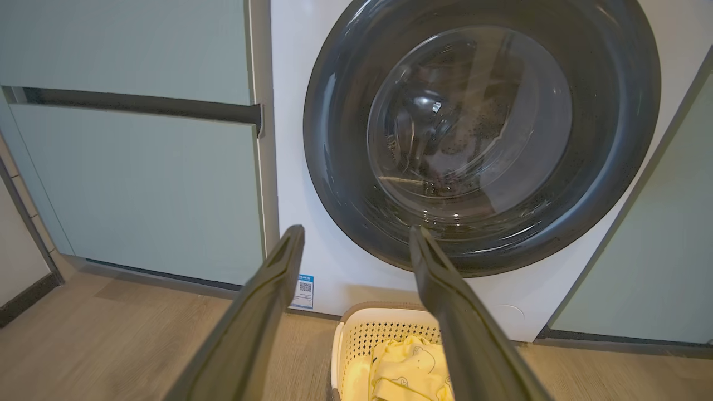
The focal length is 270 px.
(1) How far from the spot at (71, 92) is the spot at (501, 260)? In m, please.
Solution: 0.821
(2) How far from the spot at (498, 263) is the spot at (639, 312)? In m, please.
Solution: 0.393
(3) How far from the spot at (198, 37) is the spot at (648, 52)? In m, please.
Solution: 0.593
